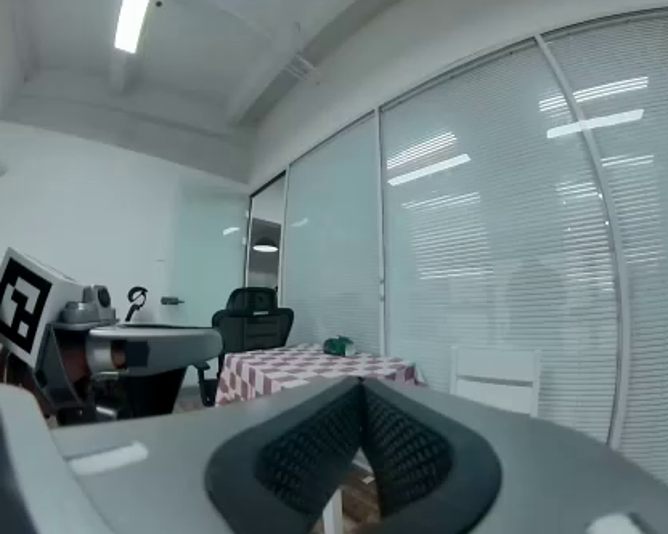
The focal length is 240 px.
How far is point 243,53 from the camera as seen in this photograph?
2.281 m

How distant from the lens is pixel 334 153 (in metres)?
1.857

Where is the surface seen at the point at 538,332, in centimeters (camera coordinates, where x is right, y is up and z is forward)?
(79.1, -26.6, 73.5)

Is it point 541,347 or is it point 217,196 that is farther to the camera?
point 217,196

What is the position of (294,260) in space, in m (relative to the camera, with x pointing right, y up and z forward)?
(-0.341, 0.055, 2.074)

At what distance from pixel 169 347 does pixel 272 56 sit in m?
3.226

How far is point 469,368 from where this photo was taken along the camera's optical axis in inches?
34.09

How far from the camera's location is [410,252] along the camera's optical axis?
1241mm

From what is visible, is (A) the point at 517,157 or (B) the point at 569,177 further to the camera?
(A) the point at 517,157

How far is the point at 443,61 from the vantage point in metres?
1.157

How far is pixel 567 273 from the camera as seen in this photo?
0.674 metres

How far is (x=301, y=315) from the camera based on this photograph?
6.250 feet

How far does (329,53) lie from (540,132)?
259.3 centimetres

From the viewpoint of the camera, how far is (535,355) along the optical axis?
0.694 meters

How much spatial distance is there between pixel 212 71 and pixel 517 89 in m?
3.445

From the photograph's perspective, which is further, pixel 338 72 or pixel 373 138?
pixel 338 72

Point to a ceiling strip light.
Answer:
(137, 5)

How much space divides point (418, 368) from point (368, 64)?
7.747 ft
